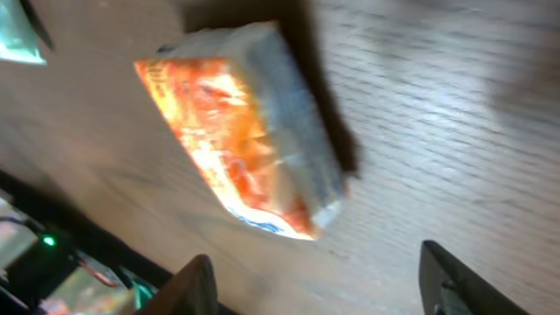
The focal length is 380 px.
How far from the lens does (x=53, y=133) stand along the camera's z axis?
0.316 meters

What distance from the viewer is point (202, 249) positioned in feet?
1.024

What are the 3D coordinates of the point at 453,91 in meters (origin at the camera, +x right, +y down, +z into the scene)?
(0.047, -0.018, 0.098)

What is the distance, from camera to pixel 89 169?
1.082ft

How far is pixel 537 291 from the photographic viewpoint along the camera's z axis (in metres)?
0.132

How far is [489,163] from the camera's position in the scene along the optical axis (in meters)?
0.107

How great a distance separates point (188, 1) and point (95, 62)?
91 millimetres

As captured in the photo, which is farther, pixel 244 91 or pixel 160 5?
pixel 160 5

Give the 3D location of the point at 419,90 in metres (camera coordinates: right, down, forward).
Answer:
(0.039, -0.019, 0.103)

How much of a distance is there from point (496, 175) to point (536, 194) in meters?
0.012

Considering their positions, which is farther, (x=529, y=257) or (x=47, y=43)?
(x=47, y=43)

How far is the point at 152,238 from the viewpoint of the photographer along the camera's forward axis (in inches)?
14.70

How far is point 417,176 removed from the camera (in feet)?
0.415

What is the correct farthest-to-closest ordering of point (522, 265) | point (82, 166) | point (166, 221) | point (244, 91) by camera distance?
1. point (82, 166)
2. point (166, 221)
3. point (522, 265)
4. point (244, 91)

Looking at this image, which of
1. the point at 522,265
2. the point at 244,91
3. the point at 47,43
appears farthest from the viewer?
the point at 47,43

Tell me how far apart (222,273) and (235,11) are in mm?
254

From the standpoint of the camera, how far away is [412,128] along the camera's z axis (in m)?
0.114

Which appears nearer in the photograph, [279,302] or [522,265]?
[522,265]

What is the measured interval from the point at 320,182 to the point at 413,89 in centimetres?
4.5

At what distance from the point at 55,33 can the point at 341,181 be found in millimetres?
166

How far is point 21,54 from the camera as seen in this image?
0.198 m

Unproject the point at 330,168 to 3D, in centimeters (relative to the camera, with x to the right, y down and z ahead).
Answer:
(1.8, 0.4, 13.1)

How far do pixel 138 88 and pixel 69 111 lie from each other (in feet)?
0.336
